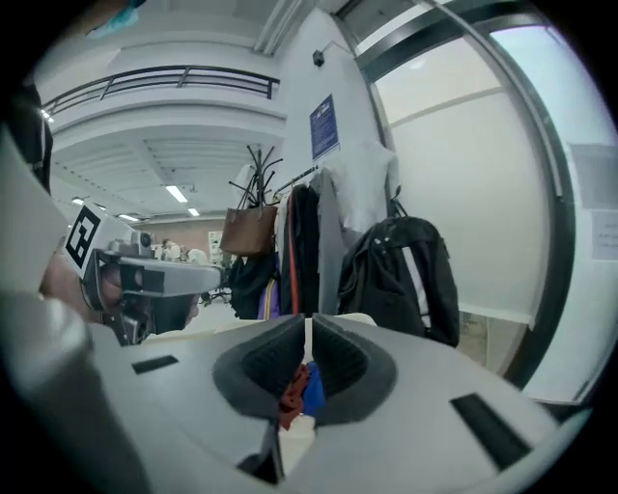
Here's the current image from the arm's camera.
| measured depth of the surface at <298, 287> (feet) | 2.2 |
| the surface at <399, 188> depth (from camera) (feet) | 1.5 |
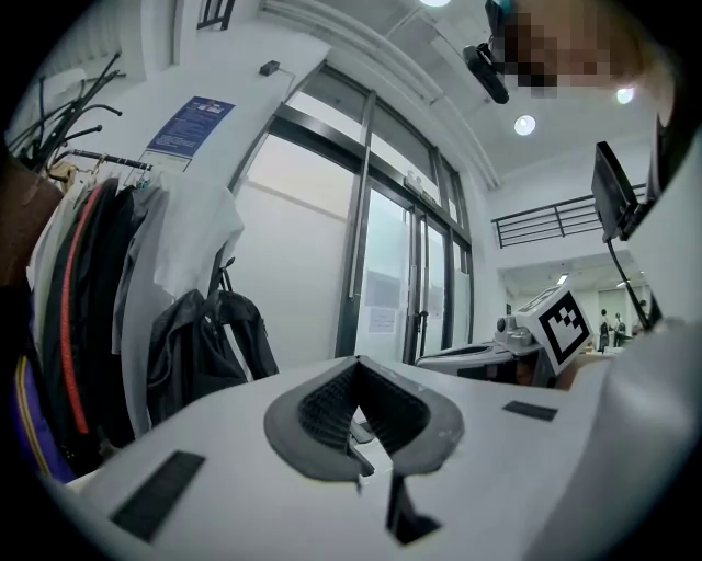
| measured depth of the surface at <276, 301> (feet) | 3.2 |
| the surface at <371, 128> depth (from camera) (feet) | 5.1 |
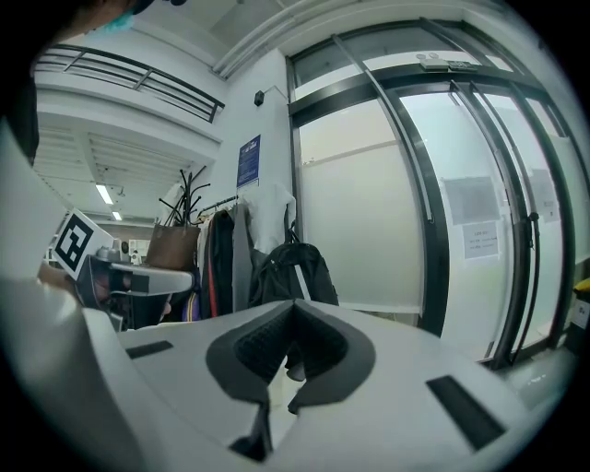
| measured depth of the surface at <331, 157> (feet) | 3.6 |
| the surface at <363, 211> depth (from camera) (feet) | 3.0 |
